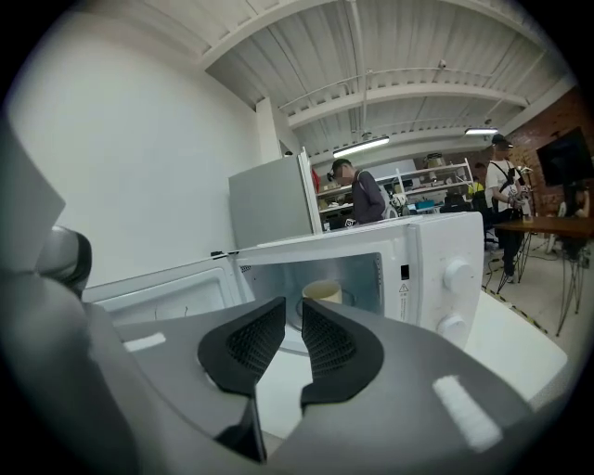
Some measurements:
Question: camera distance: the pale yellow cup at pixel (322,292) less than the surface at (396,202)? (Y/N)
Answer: Y

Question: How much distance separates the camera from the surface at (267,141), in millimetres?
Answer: 1413

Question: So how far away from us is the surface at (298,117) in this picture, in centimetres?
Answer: 180.6

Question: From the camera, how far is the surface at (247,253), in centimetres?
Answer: 27.1

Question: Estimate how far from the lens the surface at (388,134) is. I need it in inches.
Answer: 98.6

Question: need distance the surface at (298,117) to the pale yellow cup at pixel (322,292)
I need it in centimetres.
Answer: 243.9

